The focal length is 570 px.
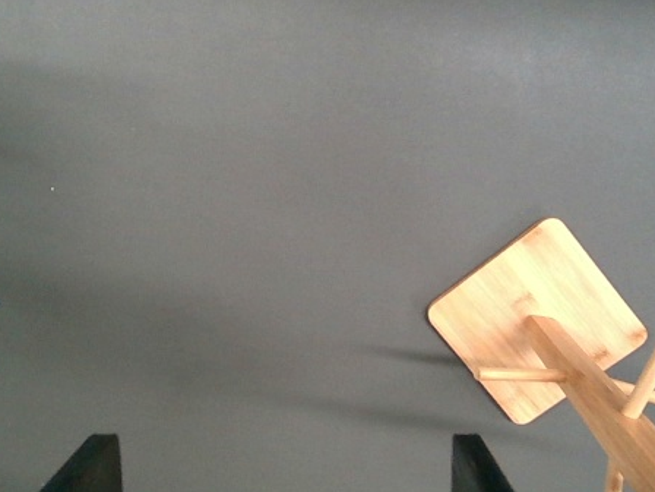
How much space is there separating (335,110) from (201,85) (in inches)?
5.50

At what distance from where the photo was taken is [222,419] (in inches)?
24.76

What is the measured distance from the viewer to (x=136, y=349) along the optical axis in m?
0.62

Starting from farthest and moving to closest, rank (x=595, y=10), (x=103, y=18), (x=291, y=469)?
(x=291, y=469) > (x=103, y=18) > (x=595, y=10)

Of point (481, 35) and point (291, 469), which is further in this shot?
point (291, 469)

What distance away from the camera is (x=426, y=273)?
1.918ft

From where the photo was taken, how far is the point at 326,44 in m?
0.56

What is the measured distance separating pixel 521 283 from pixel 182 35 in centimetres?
42.1

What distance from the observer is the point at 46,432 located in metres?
0.65

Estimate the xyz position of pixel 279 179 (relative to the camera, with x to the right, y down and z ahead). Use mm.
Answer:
(-49, -68, 582)

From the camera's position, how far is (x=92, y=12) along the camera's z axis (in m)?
0.57

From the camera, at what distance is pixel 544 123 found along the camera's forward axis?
0.55 m

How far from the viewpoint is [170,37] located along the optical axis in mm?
569

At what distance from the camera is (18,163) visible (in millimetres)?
603

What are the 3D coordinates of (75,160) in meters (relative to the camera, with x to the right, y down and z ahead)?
(-0.270, -0.092, 0.597)

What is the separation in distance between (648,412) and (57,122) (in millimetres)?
689

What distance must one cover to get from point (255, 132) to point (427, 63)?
183mm

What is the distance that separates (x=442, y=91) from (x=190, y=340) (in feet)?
1.21

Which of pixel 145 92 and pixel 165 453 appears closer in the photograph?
pixel 145 92

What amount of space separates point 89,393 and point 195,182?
27.5 centimetres

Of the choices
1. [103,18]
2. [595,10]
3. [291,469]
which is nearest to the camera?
[595,10]

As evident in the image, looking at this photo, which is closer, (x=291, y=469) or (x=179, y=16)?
(x=179, y=16)

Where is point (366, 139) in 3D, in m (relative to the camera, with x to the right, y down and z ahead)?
(0.038, -0.106, 0.569)
